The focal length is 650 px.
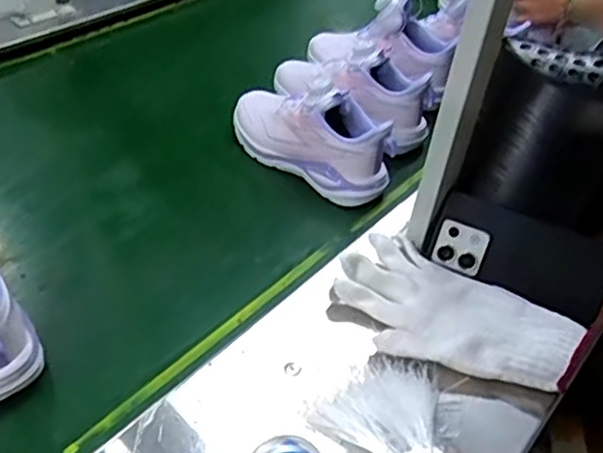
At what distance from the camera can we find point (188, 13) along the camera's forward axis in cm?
104.1

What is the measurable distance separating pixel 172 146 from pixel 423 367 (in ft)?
1.392

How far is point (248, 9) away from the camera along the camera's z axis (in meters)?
1.107

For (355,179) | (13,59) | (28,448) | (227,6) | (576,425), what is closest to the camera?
(28,448)

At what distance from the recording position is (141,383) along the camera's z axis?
539 mm

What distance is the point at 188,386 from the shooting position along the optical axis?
0.501 m

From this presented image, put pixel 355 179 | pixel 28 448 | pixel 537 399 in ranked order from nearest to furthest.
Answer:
pixel 28 448 < pixel 537 399 < pixel 355 179

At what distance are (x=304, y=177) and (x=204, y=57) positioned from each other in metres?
0.299

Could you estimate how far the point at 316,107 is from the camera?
702 mm

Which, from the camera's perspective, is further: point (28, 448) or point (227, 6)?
point (227, 6)

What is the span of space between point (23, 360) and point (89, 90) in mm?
477

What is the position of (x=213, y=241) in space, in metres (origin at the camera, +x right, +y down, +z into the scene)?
(-0.089, 0.015, 0.650)

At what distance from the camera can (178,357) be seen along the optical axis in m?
0.556

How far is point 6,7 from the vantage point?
36.36 inches

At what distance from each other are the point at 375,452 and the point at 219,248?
264mm

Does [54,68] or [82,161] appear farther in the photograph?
[54,68]

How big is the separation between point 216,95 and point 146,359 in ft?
1.435

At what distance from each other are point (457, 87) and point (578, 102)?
117mm

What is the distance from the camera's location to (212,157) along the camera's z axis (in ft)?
2.574

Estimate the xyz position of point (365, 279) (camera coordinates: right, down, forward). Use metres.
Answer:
(0.059, 0.048, 0.594)

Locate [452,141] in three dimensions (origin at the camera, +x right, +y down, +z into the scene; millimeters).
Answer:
(131, -74, 562)

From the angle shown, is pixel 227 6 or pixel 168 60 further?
pixel 227 6

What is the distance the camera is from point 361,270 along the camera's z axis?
23.39 inches
